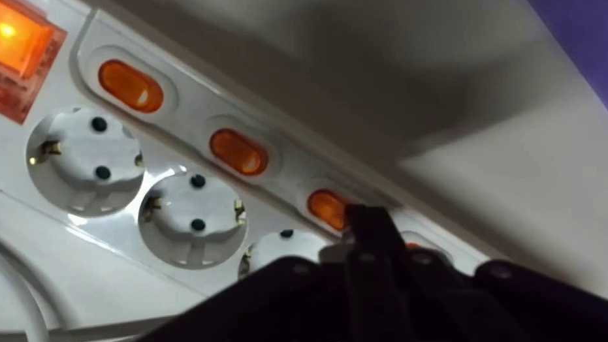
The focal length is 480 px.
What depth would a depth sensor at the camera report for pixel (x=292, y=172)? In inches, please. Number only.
6.9
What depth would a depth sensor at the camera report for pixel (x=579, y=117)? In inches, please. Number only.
8.5
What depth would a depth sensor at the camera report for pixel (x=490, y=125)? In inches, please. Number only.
8.4
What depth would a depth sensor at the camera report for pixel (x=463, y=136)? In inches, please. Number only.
8.5
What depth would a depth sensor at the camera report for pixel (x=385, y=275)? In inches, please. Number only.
4.7
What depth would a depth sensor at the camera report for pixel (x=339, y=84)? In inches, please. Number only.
7.9
